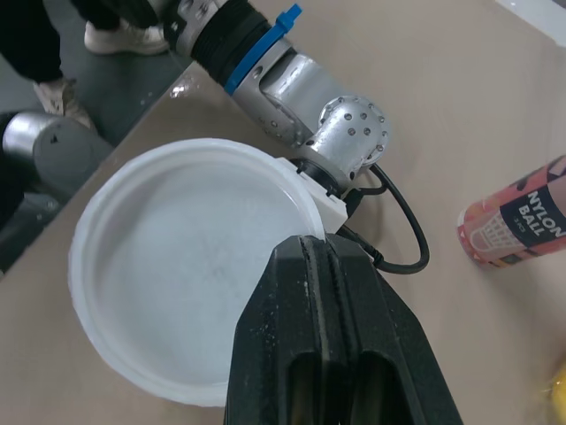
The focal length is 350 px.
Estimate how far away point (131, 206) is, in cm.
10.2
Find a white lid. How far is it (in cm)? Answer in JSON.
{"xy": [178, 235], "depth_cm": 11.0}
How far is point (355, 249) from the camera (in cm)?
8.1
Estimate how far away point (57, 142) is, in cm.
37.8
